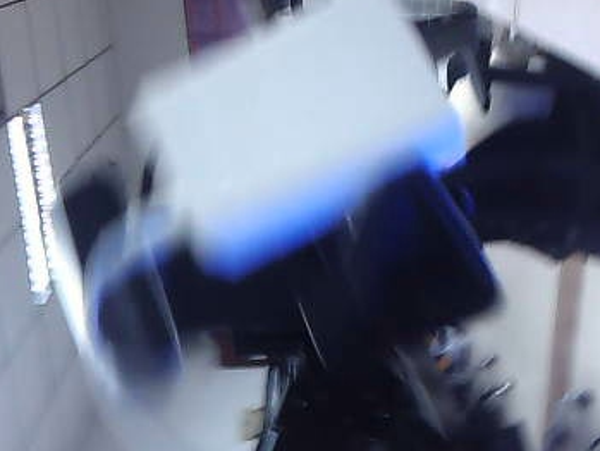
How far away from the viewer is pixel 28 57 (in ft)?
14.183

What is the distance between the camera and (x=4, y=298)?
13.125ft

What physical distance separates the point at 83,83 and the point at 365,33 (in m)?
5.131

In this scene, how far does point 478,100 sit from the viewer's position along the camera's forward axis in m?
1.772

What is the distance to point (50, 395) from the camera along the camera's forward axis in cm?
439.4

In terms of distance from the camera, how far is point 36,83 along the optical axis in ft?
14.485

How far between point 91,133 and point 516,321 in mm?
3016

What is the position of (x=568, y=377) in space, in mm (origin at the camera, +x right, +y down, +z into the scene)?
(1027, 584, 2937)

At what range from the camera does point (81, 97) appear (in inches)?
197.87

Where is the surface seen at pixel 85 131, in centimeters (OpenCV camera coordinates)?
(-135.5, -59.3, 506.9)

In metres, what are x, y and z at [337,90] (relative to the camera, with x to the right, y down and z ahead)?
(0.009, -0.032, 0.185)

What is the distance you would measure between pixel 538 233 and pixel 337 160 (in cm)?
172.2

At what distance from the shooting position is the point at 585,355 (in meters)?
2.779

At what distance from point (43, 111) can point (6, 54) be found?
0.463 metres

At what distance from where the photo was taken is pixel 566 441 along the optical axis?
295.9 centimetres

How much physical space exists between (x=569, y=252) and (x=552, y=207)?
0.477 ft

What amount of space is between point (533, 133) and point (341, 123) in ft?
5.603

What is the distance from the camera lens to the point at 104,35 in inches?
213.35
